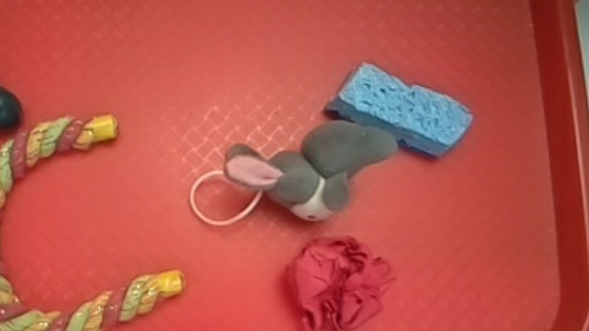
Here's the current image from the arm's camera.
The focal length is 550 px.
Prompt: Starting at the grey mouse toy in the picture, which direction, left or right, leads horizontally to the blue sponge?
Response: right

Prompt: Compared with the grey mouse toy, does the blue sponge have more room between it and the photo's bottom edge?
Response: yes

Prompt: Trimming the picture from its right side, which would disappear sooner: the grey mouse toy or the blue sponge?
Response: the blue sponge

